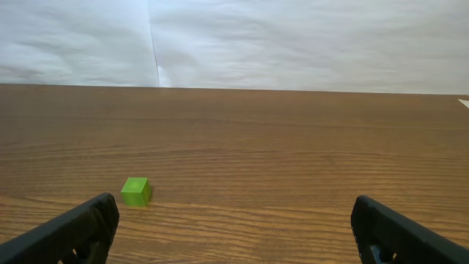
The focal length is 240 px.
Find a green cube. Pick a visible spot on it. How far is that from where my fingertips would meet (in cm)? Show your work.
Where the fingertips would meet: pixel (234, 208), depth: about 9.9 cm
Green cube: pixel (135, 191), depth: about 29.5 cm
Forward = object depth - fingertip depth = 29.5 - 9.9 = 19.6 cm
Right of the fingertips: about -12.1 cm
Down from the fingertips: about 4.0 cm
Straight-line distance = sqrt(forward^2 + right^2 + down^2) = sqrt(19.6^2 + (-12.1)^2 + 4.0^2) = 23.4 cm
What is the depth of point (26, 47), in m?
0.61
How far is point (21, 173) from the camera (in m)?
0.36
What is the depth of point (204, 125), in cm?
48.4
